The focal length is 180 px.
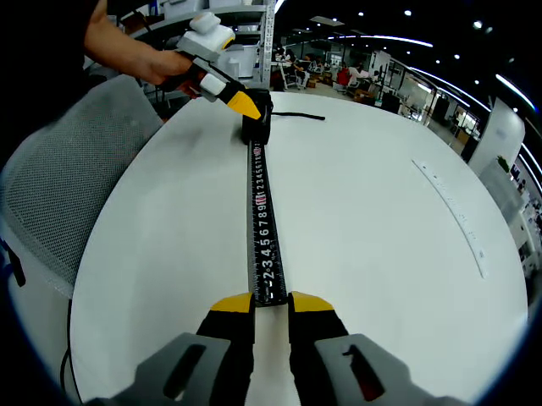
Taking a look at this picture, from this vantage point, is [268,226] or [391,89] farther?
[391,89]

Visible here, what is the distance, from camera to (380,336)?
0.10 meters

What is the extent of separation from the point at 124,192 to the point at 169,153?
0.336 ft

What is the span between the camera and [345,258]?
6.03 inches

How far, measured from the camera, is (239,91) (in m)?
0.20

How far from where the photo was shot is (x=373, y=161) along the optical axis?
0.888 ft

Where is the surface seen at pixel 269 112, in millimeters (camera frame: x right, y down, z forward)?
(-7, -147, 247)

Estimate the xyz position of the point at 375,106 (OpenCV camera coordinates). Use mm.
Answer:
(2417, -2458, 3269)

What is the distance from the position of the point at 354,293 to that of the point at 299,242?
0.07 metres

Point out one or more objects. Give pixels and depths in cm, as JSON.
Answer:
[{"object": "blade", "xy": [261, 220], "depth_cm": 16.4}]

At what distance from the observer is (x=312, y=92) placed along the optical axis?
10.931 feet

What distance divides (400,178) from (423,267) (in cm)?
16.5

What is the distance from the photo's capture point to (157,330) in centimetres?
9.6

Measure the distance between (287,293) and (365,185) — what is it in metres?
0.18

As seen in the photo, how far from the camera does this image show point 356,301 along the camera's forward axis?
126 mm

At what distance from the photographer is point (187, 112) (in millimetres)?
401

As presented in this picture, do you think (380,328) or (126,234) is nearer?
(380,328)

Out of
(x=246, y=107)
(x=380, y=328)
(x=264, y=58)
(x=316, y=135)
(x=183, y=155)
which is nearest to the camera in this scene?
(x=380, y=328)
